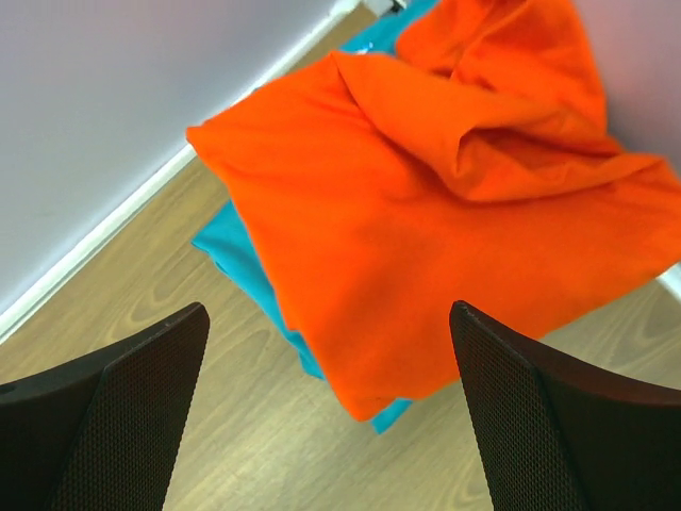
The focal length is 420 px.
the spot at pixel 142,467 vs the orange-red t-shirt at 426,213 closest: The spot at pixel 142,467
point-to-point distance the spot at pixel 569,54–the teal-blue t-shirt at 250,277: 23 cm
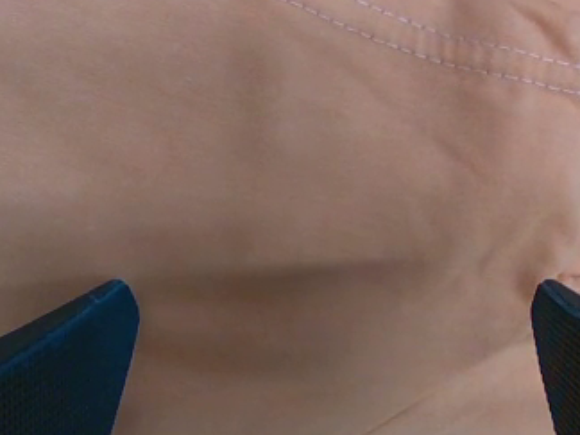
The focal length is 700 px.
the spot at pixel 2,74 vs the spot at pixel 383,341 closest: The spot at pixel 2,74
point-to-point distance the spot at pixel 383,341–the spot at pixel 153,70: 9 cm
